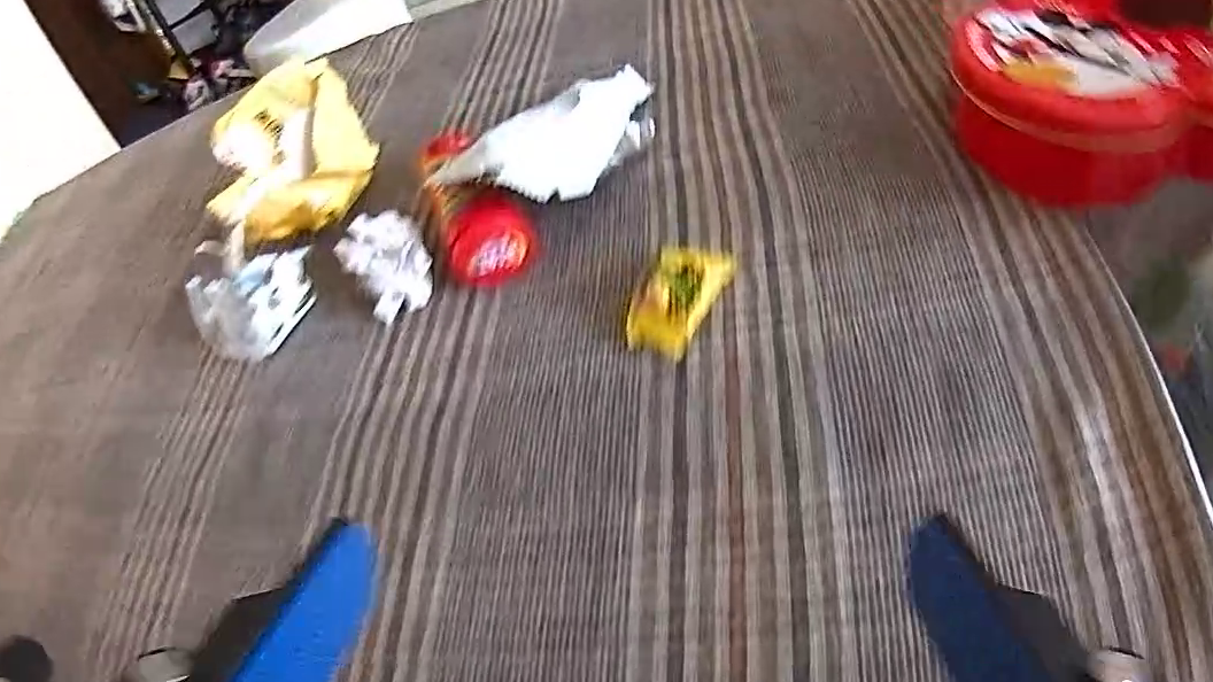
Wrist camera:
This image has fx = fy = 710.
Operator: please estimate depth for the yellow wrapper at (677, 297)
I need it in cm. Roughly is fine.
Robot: 24 cm
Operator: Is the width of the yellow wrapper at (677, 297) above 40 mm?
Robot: no
